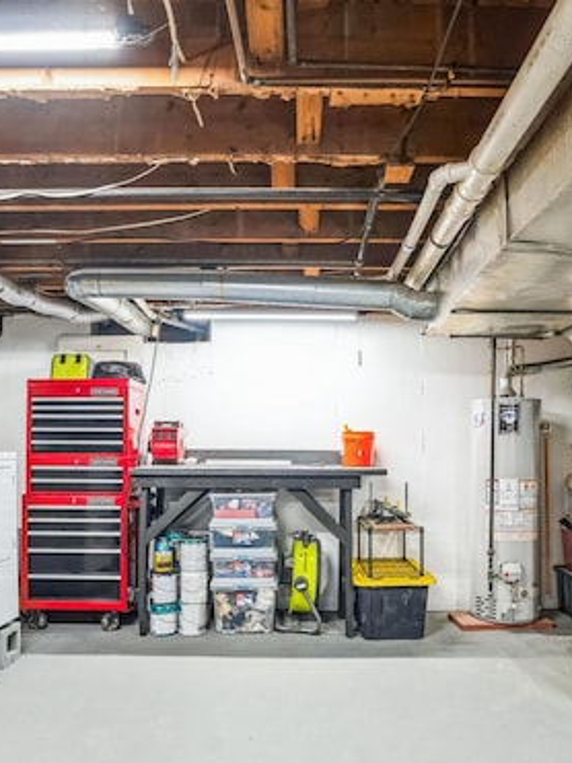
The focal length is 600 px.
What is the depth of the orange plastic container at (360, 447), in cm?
474.6
